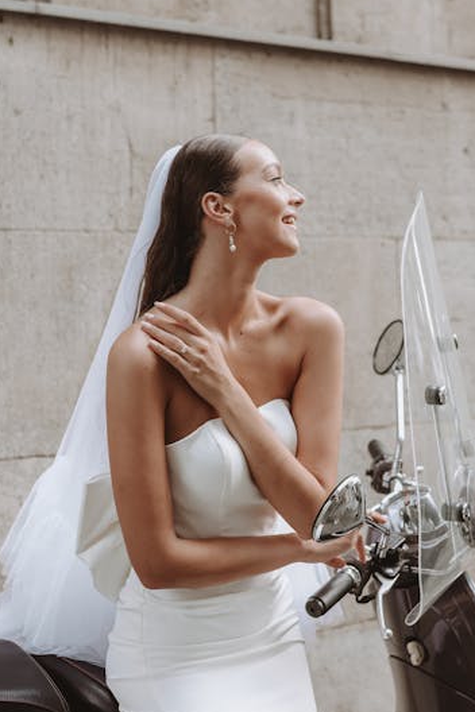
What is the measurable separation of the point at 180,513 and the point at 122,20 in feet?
8.11

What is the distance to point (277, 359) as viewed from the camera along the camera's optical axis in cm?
260

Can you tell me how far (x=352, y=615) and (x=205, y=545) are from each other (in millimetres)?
2673

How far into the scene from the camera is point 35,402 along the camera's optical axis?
426 centimetres

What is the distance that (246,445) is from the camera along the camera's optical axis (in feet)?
7.78

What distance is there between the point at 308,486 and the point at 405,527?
8.1 inches

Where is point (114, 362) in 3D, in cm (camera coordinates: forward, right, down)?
(238, -25, 1)

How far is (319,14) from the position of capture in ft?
16.5

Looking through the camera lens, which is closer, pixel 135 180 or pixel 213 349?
pixel 213 349

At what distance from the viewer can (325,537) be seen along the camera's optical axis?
205 centimetres

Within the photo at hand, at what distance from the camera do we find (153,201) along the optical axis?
2656mm

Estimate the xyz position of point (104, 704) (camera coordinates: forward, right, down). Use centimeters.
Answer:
(232, -26, 67)

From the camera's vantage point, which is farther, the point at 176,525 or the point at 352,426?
the point at 352,426

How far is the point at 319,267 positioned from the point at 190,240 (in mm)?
2286

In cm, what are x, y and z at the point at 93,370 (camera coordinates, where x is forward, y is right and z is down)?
(279, -34, 3)

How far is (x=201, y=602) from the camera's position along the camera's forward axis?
2.39 meters

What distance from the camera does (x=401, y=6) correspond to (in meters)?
5.20

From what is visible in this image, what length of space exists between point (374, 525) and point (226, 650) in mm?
382

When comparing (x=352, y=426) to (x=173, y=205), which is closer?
(x=173, y=205)

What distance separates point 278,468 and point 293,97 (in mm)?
2747

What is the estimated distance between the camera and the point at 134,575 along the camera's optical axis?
8.13 feet
